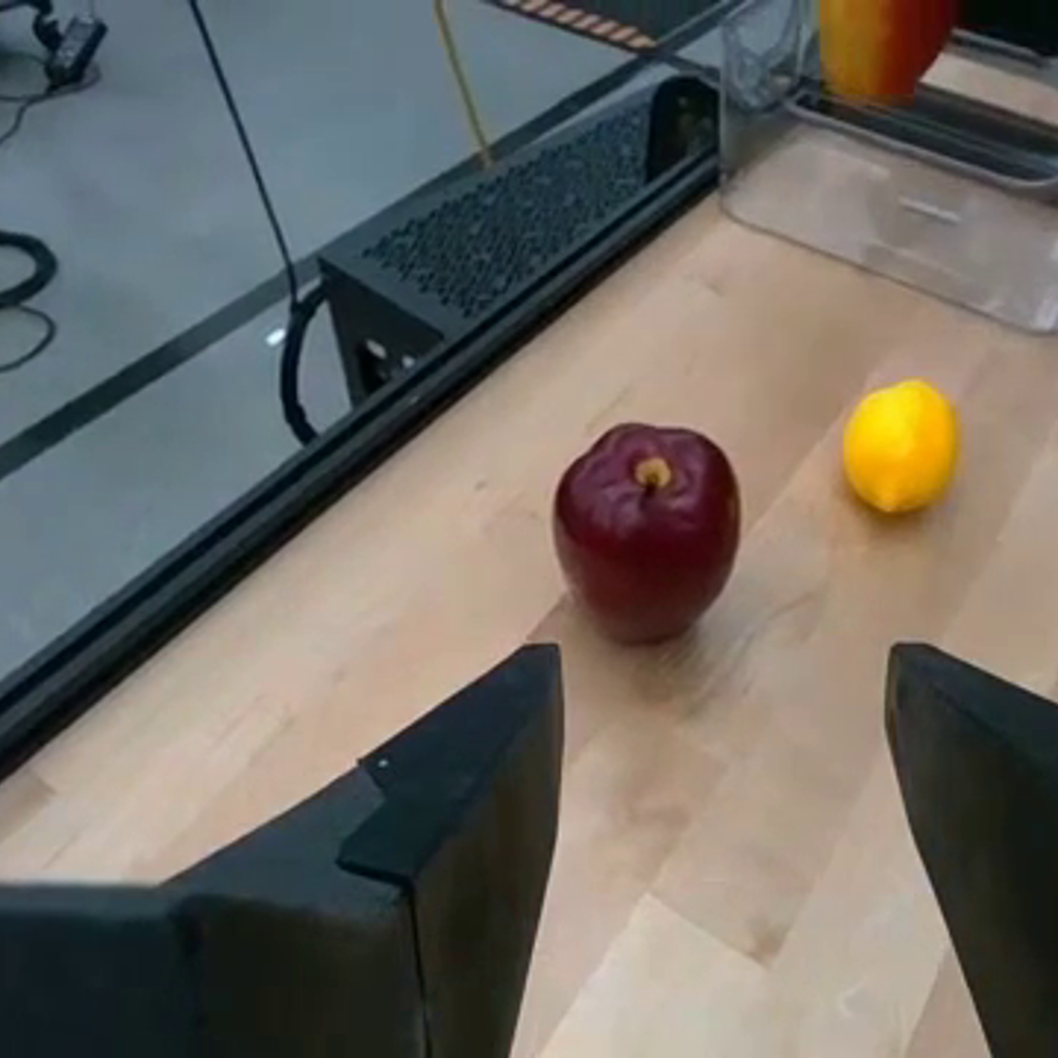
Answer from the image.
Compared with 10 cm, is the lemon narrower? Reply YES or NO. YES
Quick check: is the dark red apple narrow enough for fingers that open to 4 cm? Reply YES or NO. NO
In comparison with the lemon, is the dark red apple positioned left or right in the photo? left
